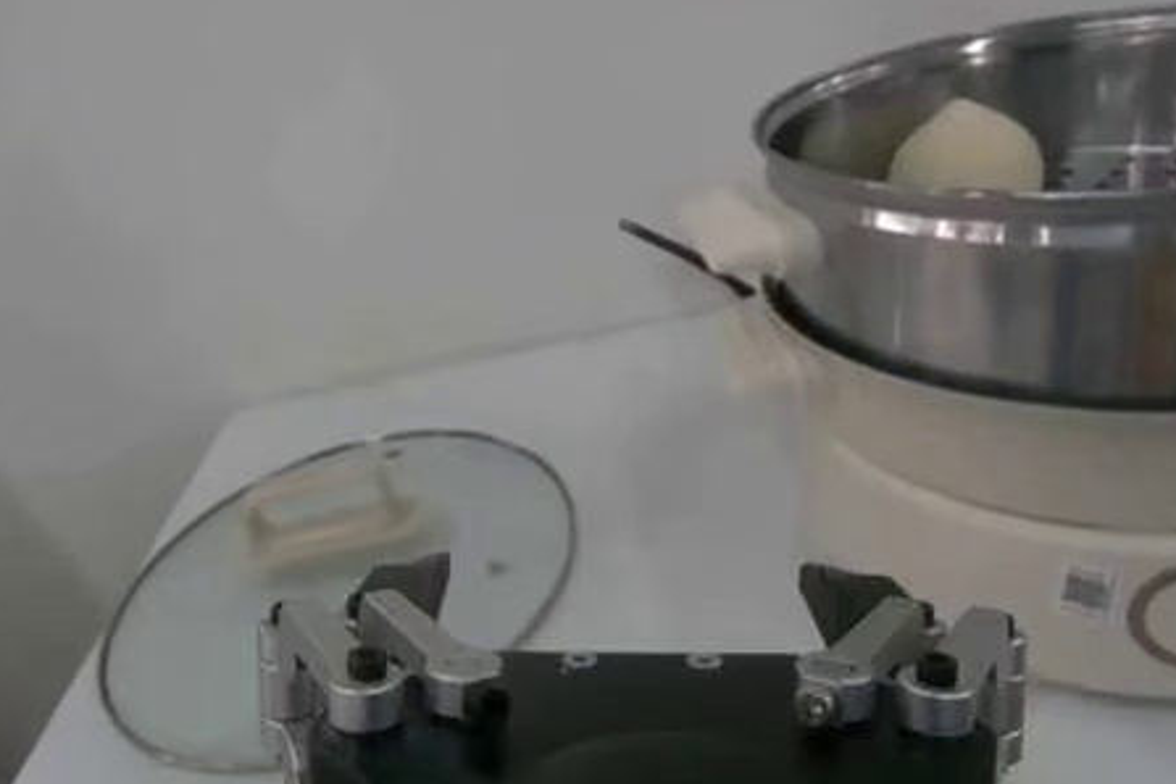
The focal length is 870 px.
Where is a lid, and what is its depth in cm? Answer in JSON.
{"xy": [409, 495], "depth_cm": 51.2}
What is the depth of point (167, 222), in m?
0.660
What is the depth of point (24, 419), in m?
0.725
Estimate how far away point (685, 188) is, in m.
0.676
